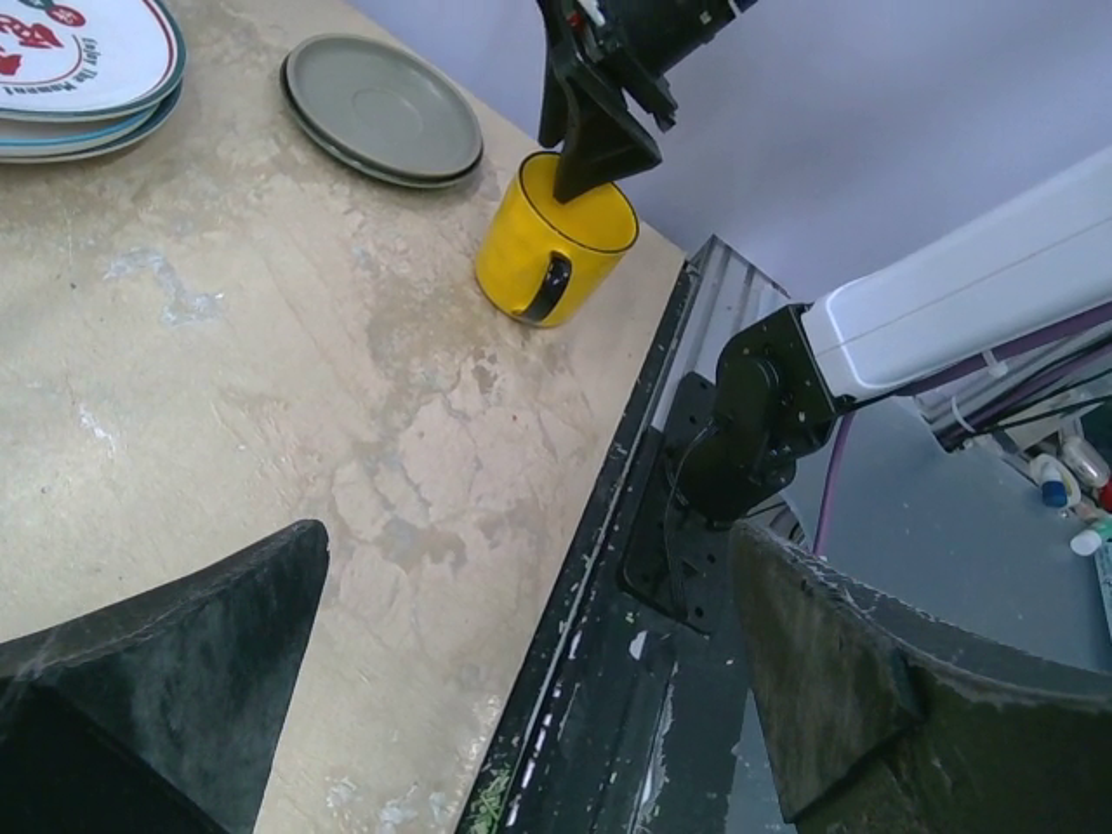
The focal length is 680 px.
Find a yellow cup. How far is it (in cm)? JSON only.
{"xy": [546, 256], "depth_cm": 41.7}
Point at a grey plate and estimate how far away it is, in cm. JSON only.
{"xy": [365, 94], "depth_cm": 49.8}
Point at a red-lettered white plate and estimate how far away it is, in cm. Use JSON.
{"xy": [79, 59], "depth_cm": 37.4}
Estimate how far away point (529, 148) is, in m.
0.595
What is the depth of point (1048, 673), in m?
0.068
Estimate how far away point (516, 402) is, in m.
0.438
